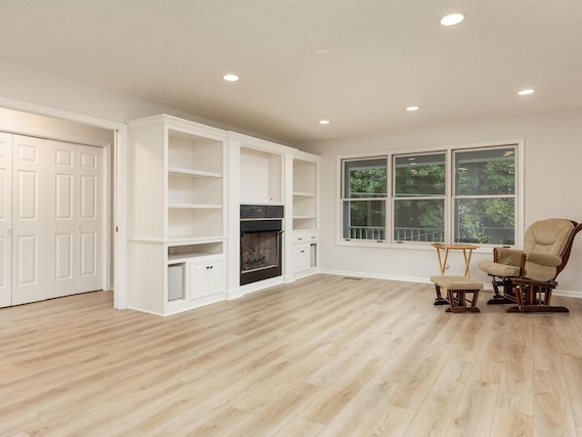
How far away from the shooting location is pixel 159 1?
244 cm

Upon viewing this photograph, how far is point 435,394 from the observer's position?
2.31 m

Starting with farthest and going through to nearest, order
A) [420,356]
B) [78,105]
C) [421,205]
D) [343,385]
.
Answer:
1. [421,205]
2. [78,105]
3. [420,356]
4. [343,385]

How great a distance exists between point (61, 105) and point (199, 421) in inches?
131

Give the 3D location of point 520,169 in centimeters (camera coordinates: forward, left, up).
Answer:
(534, -323, 69)

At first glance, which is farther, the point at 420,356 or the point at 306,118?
the point at 306,118

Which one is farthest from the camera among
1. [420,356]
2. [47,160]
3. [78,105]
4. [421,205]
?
[421,205]

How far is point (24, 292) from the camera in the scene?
15.0 ft

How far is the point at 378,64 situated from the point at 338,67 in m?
0.37

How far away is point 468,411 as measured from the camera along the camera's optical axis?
2.10m

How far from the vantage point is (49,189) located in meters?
4.86

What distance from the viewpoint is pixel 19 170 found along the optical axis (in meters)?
4.58

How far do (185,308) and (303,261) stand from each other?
8.82ft

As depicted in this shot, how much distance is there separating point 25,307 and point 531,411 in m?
5.04

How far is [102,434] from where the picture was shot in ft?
6.12

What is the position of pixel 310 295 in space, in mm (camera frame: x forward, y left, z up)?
(5089, -262, -1038)

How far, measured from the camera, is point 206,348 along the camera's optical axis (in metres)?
3.08

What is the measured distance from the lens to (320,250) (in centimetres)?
703

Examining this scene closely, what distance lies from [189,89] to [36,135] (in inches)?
85.4

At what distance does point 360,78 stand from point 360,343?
2.56m

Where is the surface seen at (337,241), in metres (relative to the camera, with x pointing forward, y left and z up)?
(6.84, -0.83, -0.41)

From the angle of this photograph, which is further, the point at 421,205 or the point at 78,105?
the point at 421,205

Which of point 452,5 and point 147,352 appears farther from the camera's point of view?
point 147,352
